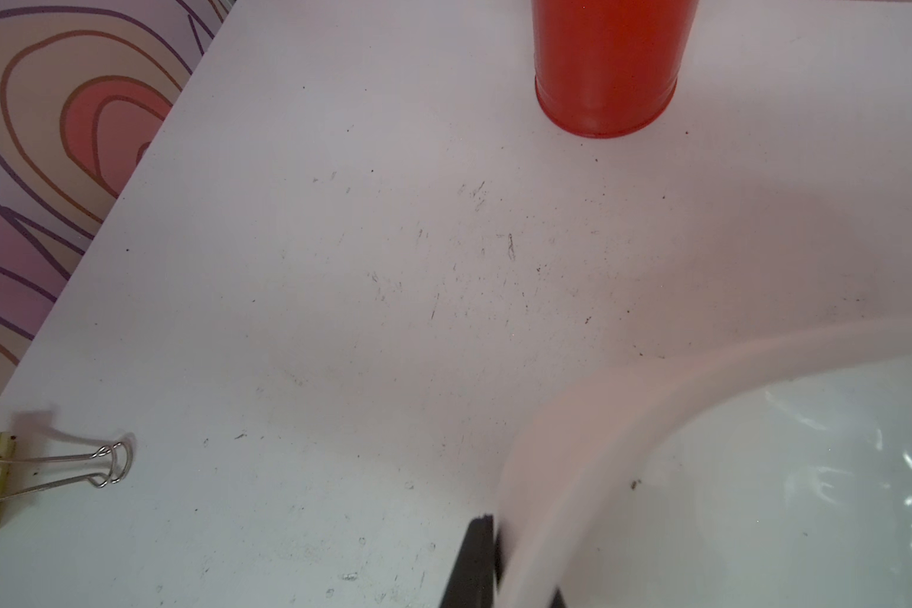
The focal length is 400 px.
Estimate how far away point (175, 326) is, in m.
0.257
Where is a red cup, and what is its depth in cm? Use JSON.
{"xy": [611, 18], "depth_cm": 18.9}
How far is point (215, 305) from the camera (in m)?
0.257
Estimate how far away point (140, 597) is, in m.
0.207
